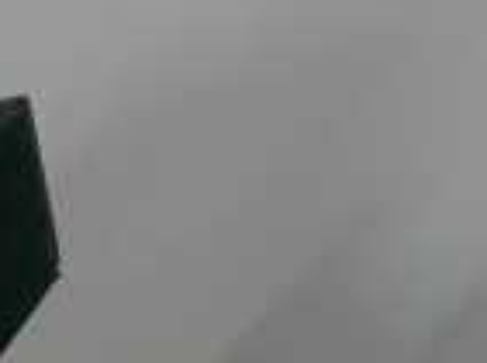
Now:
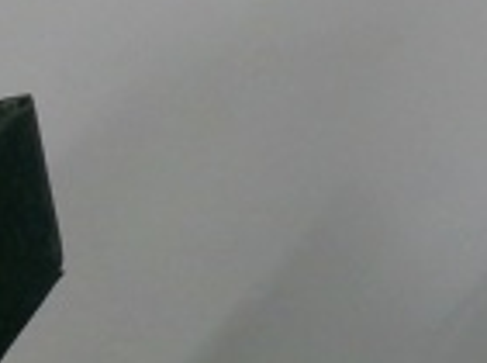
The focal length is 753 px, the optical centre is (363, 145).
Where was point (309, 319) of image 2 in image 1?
[304, 340]
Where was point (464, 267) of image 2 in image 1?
[455, 290]
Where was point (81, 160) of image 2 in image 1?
[81, 185]
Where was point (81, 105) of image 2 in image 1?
[81, 131]
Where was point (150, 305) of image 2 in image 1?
[148, 327]
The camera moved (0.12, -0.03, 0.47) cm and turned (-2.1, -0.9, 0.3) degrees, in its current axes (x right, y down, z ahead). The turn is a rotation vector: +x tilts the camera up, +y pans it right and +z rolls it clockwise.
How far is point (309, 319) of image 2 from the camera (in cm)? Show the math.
Same point in image 1: (304, 340)
Lens distortion: small
Corrected for the turn = (304, 340) rotated by (2.1, 0.9, -0.3) degrees = (317, 311)
Parallax in x = 317 - 309 = 8 px, too small to triangulate
Estimated depth ~ 12.9 cm
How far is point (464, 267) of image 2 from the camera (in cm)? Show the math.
Same point in image 1: (455, 290)
Lens distortion: small
Corrected for the turn = (455, 290) rotated by (2.1, 0.9, -0.3) degrees = (467, 261)
Parallax in y = 261 - 267 = -6 px, too small to triangulate
Estimated depth ~ 13.1 cm
